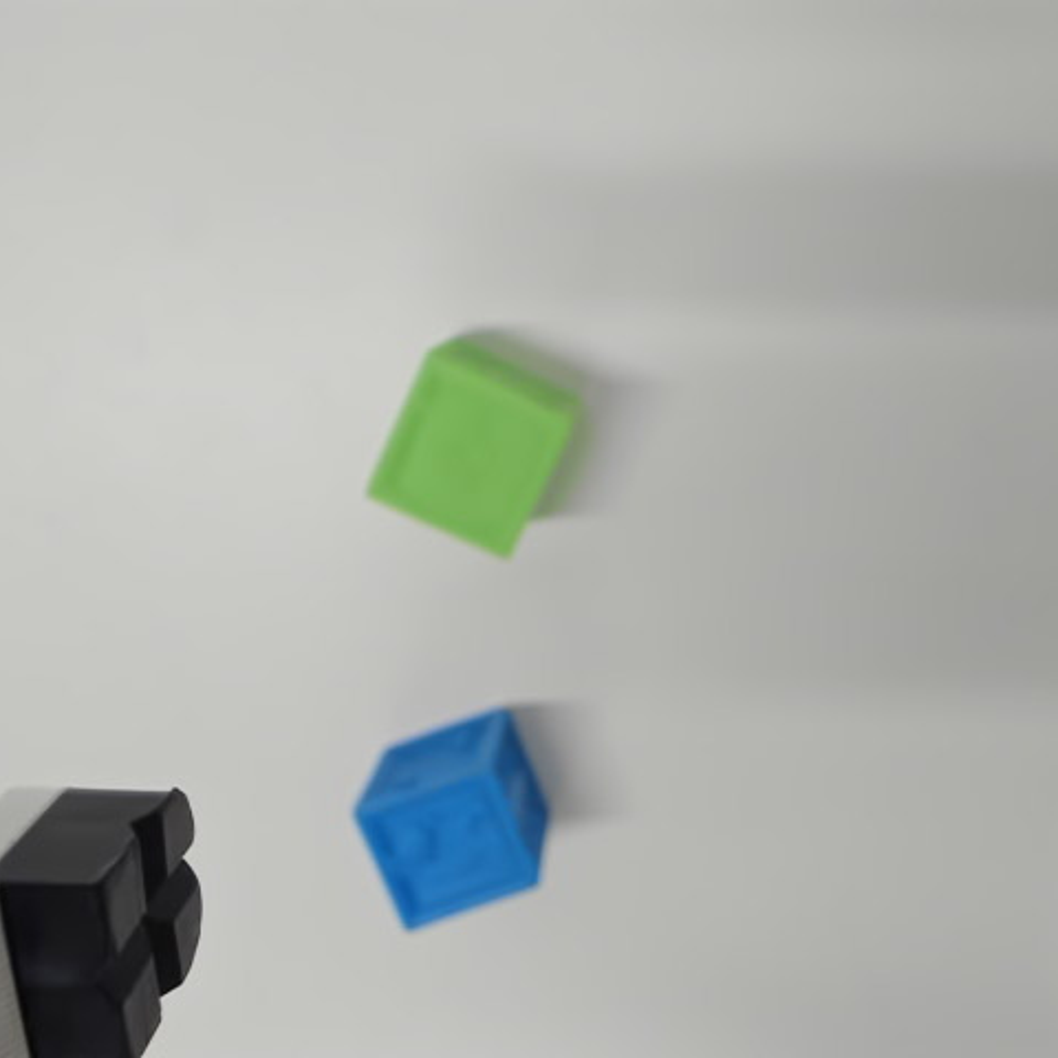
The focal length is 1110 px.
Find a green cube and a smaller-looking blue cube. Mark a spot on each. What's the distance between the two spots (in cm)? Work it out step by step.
Green cube: at (474, 446), depth ≈ 37.5 cm
Smaller-looking blue cube: at (452, 818), depth ≈ 40.7 cm
Offset across the image ≈ 13.4 cm
Depth offset = 40.7 - 37.5 = 3.2 cm
Straight-line distance = sqrt(offset across the image^2 + depth offset^2) = sqrt(13.4^2 + 3.2^2) = 13.8 cm
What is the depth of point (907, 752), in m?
0.46
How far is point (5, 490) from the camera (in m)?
0.43
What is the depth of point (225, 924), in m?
0.47
